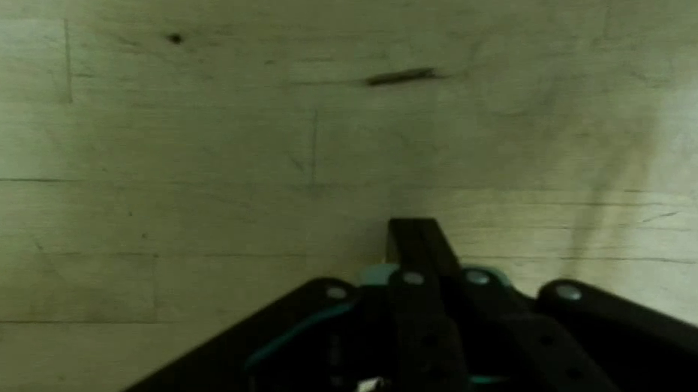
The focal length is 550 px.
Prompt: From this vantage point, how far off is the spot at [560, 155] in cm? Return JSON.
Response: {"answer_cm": 17.8}

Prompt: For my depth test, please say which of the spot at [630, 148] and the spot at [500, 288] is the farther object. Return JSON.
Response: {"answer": "spot at [630, 148]"}

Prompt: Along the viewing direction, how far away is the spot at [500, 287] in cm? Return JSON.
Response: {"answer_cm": 12.8}

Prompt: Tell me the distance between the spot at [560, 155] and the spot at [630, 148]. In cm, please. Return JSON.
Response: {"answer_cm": 2.3}

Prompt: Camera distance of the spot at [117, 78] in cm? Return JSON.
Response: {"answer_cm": 15.6}

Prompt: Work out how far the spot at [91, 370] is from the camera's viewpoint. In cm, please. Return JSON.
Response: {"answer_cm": 17.6}

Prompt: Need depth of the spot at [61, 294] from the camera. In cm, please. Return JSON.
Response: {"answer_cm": 16.9}

